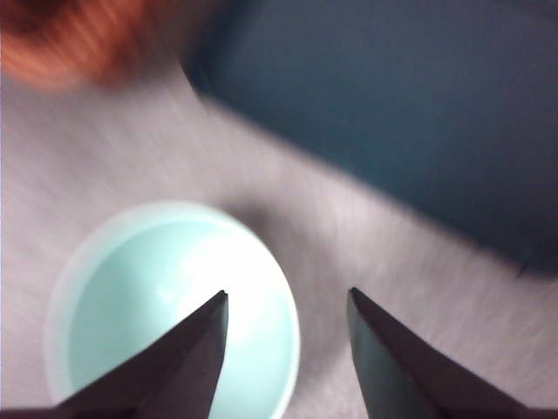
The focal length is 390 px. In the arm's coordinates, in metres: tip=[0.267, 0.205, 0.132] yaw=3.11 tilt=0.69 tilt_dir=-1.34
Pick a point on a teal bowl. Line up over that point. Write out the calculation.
Teal bowl: pixel (158, 261)
Where the gripper would land: (325, 312)
Error right in the image ≈ -0.089 m
Error up in the image ≈ 0.026 m
Image right, in the arm's axes = (cos(yaw), sin(yaw)) = (cos(3.11), sin(3.11)) = (-1.000, 0.032)
Image up, in the arm's axes = (-sin(yaw), cos(yaw)) = (-0.032, -1.000)
Move = error right × image right + error up × image up = -0.089 × (-1.000, 0.032) + 0.026 × (-0.032, -1.000) = (0.088, -0.029) m
Target = tip + move = (0.267, 0.205) + (0.088, -0.029) = (0.355, 0.176) m
Length of the move = √(0.088² + (-0.029)²) = 0.093 m
Lined up already (within 0.02 m)? 0.093 ≥ 0.02, so no
